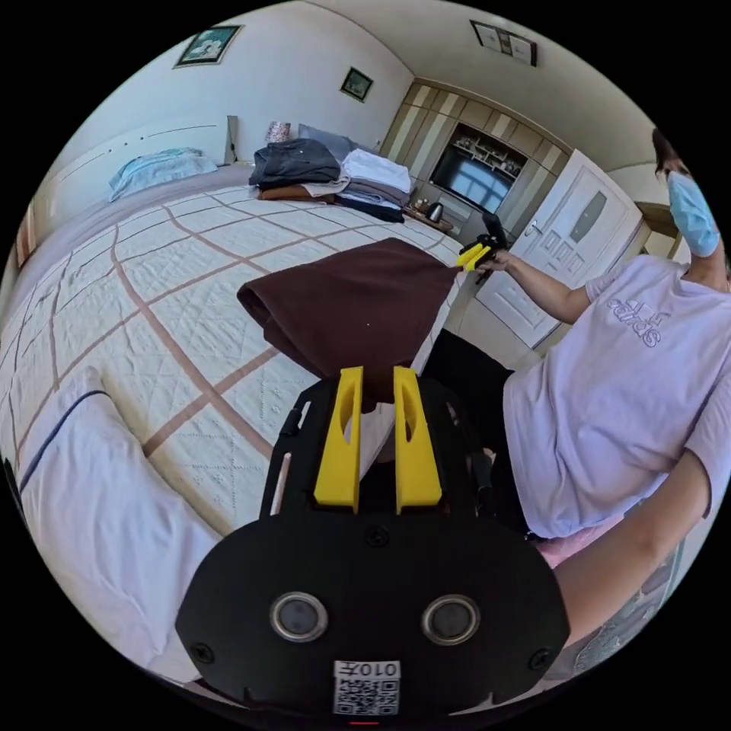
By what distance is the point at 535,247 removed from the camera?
1616mm

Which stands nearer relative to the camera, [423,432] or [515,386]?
[423,432]

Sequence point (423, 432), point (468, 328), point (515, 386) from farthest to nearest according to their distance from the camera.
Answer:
point (468, 328)
point (515, 386)
point (423, 432)

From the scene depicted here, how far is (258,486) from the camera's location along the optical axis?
6.50 inches

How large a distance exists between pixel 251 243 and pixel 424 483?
0.535 meters

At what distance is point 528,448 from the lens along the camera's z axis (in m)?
0.306

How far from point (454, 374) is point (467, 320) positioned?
63.88 inches

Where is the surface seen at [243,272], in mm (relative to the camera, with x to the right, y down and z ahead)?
(-222, -175, 315)

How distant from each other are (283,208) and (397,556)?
876mm

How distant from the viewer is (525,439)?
318mm

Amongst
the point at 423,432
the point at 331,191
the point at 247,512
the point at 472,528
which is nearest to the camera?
the point at 472,528

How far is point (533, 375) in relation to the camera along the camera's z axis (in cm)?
37.2

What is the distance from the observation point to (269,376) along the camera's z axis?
22.9 cm

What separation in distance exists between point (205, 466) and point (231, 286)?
0.272m

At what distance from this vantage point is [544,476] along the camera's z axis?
258 mm

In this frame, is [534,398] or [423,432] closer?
[423,432]

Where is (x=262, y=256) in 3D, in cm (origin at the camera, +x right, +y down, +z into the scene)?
(-21.4, -23.1, 36.1)

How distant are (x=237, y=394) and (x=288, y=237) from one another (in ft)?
1.416

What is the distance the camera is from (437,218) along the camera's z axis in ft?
7.160

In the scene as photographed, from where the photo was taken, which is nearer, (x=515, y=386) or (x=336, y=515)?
(x=336, y=515)

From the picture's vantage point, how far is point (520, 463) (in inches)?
12.18

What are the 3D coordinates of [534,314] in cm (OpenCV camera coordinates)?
(201.1, -71.1, 208.5)

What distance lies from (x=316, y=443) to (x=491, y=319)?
2.745 meters
